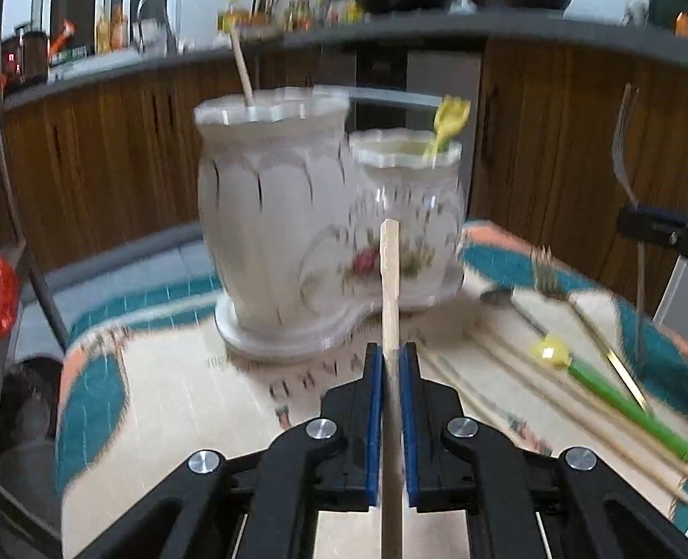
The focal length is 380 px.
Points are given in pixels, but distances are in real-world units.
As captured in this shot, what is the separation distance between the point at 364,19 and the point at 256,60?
51.0 centimetres

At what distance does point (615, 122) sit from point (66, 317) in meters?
1.627

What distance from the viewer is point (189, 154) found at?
4.364 ft

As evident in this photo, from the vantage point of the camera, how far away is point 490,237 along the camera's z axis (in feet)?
1.199

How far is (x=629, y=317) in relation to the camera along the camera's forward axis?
0.243 m

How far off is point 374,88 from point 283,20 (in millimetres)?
1107

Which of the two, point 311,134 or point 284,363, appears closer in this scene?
point 311,134

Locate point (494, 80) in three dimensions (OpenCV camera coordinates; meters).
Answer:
(0.261, -0.358, 0.565)

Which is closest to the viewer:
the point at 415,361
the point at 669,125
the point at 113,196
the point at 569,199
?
the point at 415,361

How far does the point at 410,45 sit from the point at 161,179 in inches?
41.53

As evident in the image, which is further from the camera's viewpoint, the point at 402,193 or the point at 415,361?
the point at 402,193

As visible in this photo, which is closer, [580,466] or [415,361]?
[580,466]

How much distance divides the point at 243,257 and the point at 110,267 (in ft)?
4.781

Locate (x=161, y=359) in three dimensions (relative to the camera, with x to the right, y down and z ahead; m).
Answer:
(-0.123, 0.053, 0.228)

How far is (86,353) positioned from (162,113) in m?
1.274

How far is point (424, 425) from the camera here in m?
0.081

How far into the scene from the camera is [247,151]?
0.160 meters

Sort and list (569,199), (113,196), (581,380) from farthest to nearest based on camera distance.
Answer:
(113,196) > (569,199) > (581,380)

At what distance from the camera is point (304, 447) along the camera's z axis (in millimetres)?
74

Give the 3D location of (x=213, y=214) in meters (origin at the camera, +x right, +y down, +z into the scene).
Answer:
(-0.065, -0.031, 0.177)

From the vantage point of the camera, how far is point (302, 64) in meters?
1.053

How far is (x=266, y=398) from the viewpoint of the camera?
20.8 centimetres

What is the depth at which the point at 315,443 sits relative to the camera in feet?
0.248
